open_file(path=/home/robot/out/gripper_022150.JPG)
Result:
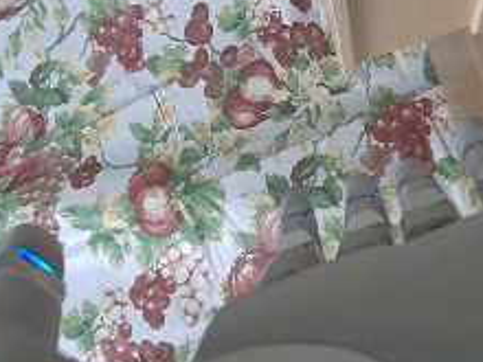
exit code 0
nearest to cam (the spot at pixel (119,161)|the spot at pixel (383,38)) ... the spot at pixel (383,38)
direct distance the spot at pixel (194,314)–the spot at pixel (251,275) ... 0.082 meters
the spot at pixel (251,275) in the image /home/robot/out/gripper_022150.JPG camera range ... 0.601 meters
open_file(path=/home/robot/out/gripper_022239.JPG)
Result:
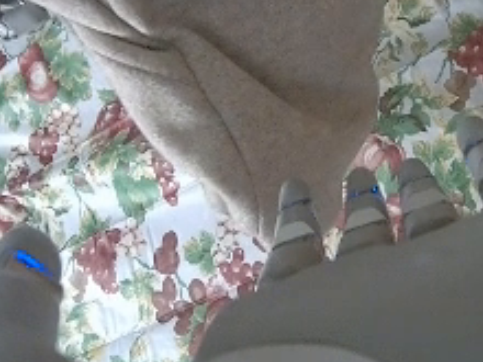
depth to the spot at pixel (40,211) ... 0.834 meters
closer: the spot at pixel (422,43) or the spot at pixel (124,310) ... the spot at pixel (422,43)
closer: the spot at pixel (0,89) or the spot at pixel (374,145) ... the spot at pixel (374,145)
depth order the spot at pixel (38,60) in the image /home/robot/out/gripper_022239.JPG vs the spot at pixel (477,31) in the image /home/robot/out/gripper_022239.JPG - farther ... the spot at pixel (38,60) in the image /home/robot/out/gripper_022239.JPG
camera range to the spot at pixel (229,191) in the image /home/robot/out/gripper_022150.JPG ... 0.593 meters
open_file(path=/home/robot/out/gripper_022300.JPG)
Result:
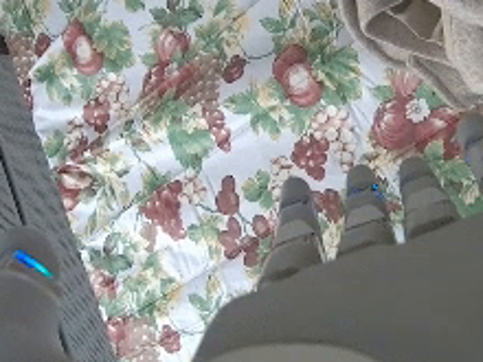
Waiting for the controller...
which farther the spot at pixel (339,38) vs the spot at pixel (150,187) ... the spot at pixel (150,187)
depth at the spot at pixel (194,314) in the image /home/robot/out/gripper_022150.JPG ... 0.614 meters
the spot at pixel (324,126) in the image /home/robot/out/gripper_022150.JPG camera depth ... 0.600 meters
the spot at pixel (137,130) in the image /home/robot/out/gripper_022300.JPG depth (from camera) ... 0.823 meters
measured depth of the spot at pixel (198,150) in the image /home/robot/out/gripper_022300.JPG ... 0.790 meters
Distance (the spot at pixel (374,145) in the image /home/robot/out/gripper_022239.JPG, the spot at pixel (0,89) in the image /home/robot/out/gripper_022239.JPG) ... 0.646 meters
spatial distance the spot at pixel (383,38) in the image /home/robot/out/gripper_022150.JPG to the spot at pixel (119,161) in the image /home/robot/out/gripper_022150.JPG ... 0.419 meters
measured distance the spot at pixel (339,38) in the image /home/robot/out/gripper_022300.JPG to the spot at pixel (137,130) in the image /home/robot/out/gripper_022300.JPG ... 0.363 meters
